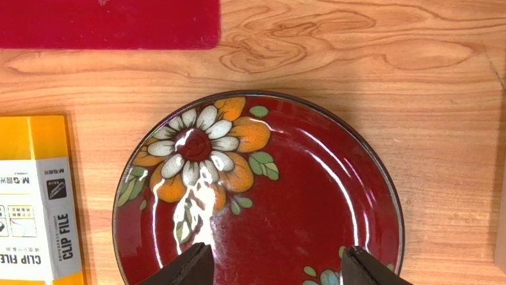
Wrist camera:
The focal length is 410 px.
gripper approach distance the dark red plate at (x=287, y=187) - 67 mm
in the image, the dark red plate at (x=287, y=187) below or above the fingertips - above
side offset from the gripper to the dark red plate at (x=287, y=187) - 6 mm right
